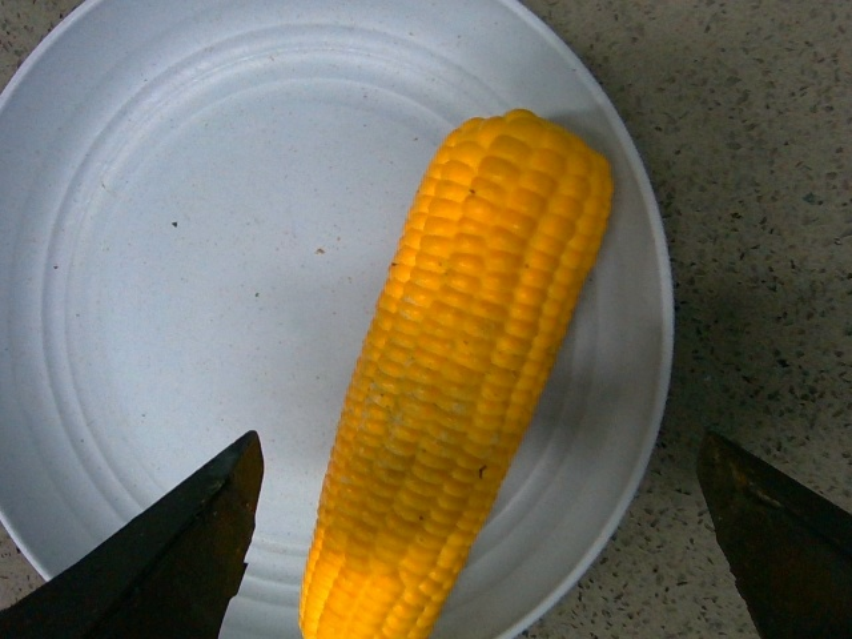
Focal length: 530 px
<question>Tell me the along-axis distance from the gripper's tips to the plate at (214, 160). Report lengths in mm. Number only.</question>
<answer>104</answer>
<question>Quick one: lateral offset from the jaws to the plate, in mm? Number only. Use signs: + is right.</question>
<answer>-79</answer>
<question>Measure how far the plate sits above or below the gripper's centerline in the wrist view. Report lengths in mm. Number only. Positive means down.</question>
<answer>-29</answer>
